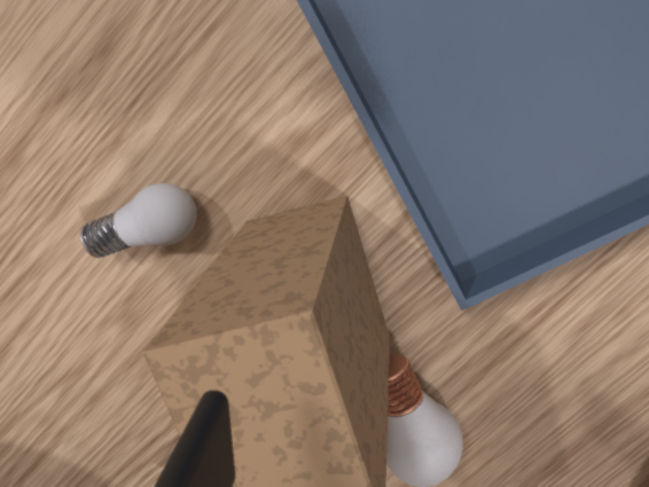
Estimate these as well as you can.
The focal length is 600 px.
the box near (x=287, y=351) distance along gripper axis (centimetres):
3.7
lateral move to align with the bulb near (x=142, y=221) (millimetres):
left 95
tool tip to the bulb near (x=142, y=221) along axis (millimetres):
113
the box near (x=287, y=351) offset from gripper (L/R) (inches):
left 1.3
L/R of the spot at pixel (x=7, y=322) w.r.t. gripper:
left
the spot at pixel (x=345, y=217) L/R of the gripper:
left
